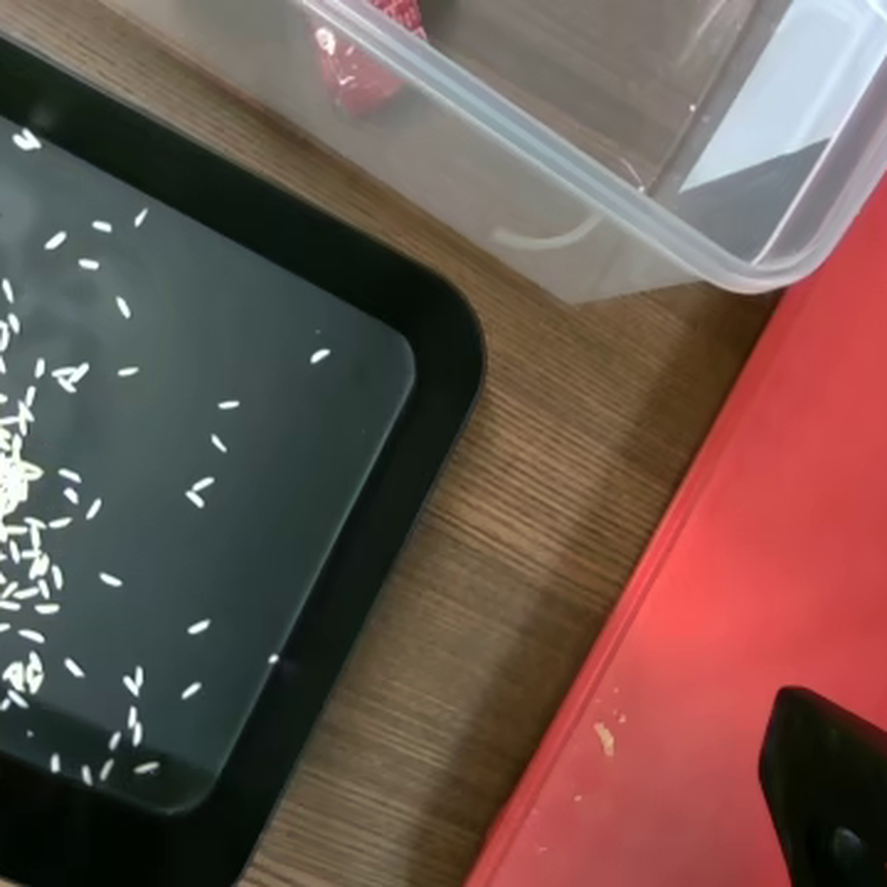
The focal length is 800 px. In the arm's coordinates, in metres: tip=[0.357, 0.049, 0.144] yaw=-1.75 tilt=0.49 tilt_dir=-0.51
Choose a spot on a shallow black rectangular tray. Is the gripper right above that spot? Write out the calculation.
Shallow black rectangular tray: pixel (67, 834)
Where the gripper would land: (293, 557)
Error right in the image ≈ -0.063 m
Error up in the image ≈ -0.074 m
Image right, in the arm's axes = (cos(yaw), sin(yaw)) = (cos(-1.75), sin(-1.75)) = (-0.178, -0.984)
Image up, in the arm's axes = (-sin(yaw), cos(yaw)) = (0.984, -0.178)
Move = error right × image right + error up × image up = -0.063 × (-0.178, -0.984) + (-0.074) × (0.984, -0.178) = (-0.062, 0.075) m
Target = tip + move = (0.357, 0.049) + (-0.062, 0.075) = (0.295, 0.124) m
Length of the move = √((-0.062)² + 0.075²) = 0.097 m
Lined up (within 0.02 m)? 0.097 ≥ 0.02, so no
